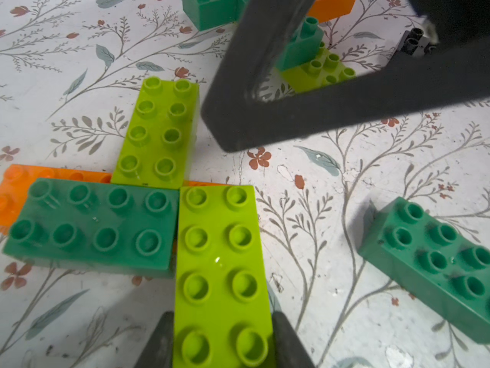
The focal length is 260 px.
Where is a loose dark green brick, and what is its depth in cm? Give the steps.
Pixel: (448, 270)
Opposite edges: (430, 307), (471, 242)
Size in the image = √((471 − 430)² + (307 − 242)²) = 77 px
Actual size ≈ 3.6 cm
Depth = focal length × actual size ÷ size in the image = 260 × 3.6 ÷ 77 = 12.2 cm
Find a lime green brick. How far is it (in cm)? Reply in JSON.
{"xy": [223, 270], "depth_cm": 8.6}
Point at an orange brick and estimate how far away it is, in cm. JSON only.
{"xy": [5, 198], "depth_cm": 11.8}
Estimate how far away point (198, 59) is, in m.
0.21
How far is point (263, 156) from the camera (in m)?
0.16
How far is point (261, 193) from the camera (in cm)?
15.1
